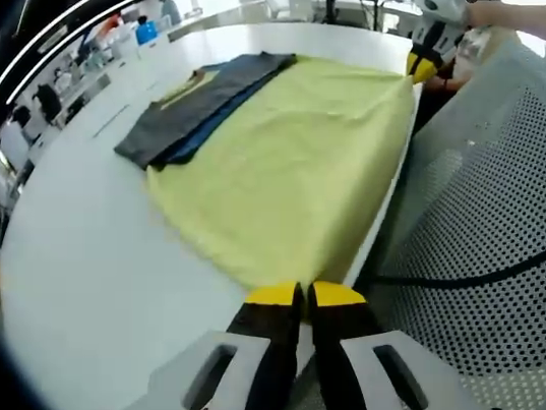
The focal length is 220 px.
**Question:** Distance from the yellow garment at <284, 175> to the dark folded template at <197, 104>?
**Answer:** 204 millimeters or so.

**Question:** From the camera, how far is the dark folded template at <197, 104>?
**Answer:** Maybe 285 millimeters.

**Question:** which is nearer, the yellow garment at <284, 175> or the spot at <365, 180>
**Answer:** The spot at <365, 180>, by the look of it.

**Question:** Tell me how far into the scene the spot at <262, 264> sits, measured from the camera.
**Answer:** That's 142 millimeters.

